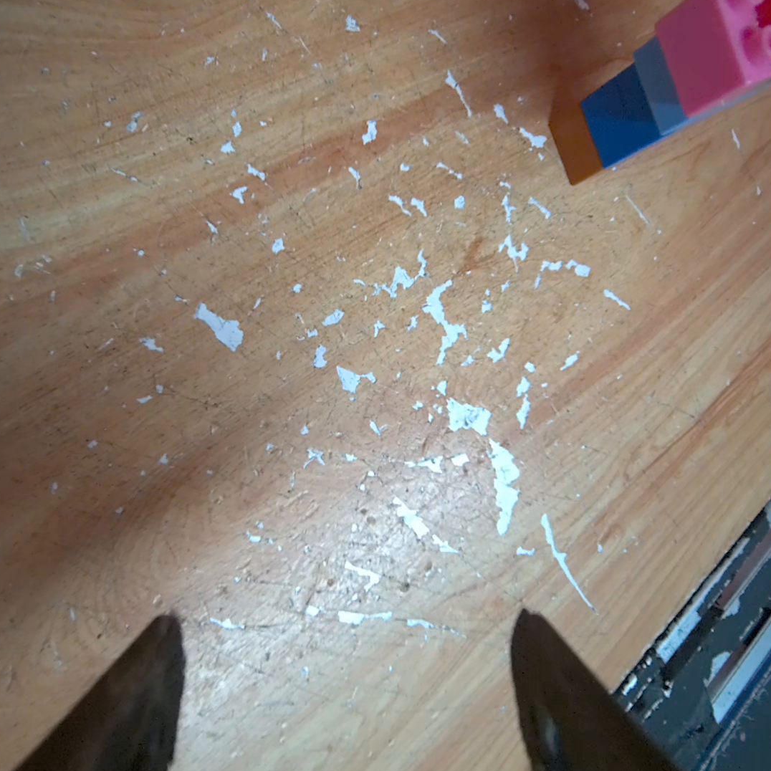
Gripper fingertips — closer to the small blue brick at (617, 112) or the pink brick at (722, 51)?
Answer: the pink brick
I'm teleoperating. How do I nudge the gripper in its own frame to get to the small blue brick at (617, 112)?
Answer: right 12.2 cm; up 8.5 cm; forward 17.5 cm
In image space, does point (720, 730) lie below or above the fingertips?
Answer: below
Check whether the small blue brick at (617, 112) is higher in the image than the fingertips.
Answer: yes
